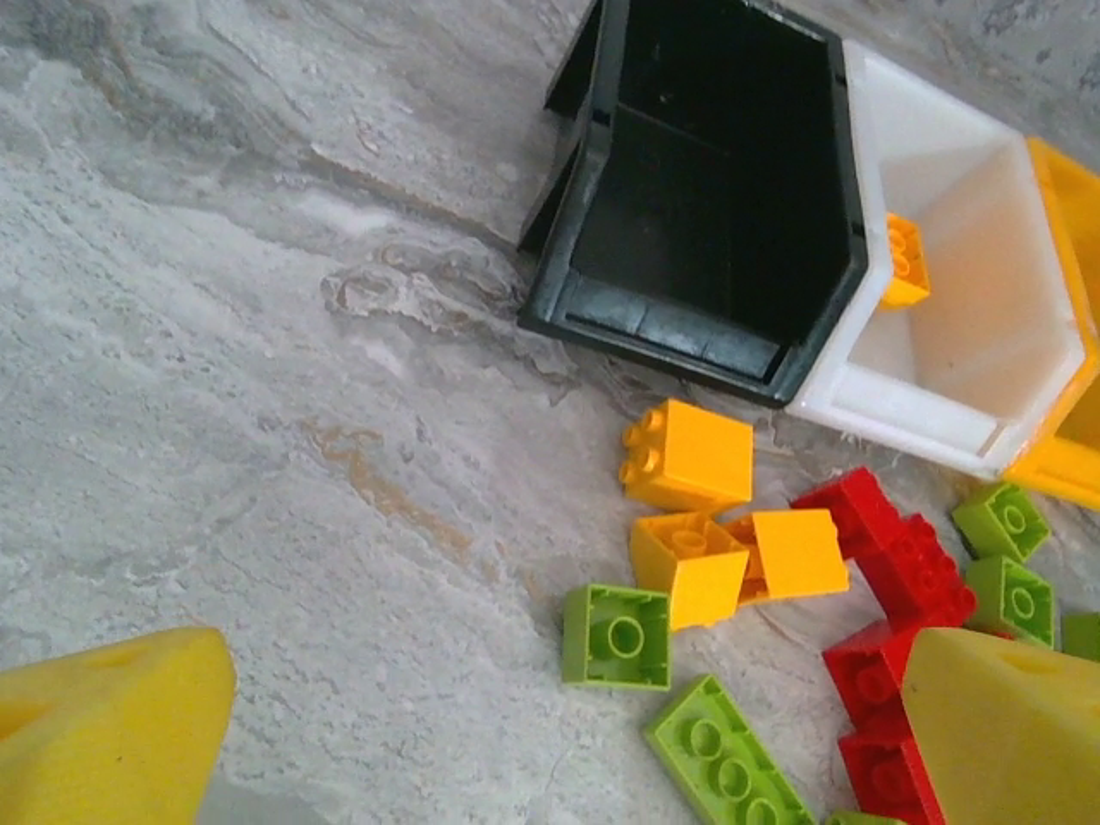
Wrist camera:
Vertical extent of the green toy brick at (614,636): 0.023 meters
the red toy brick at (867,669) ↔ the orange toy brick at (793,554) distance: 0.057 meters
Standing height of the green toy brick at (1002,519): 0.022 meters
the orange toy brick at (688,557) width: 0.040 meters
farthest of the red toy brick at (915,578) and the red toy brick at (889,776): the red toy brick at (915,578)
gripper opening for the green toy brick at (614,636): 0.035 meters
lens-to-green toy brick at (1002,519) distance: 0.320 meters
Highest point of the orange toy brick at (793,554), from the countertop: 0.031 meters
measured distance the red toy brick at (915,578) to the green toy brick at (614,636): 0.142 meters
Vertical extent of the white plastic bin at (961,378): 0.078 meters
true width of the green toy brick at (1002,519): 0.039 meters
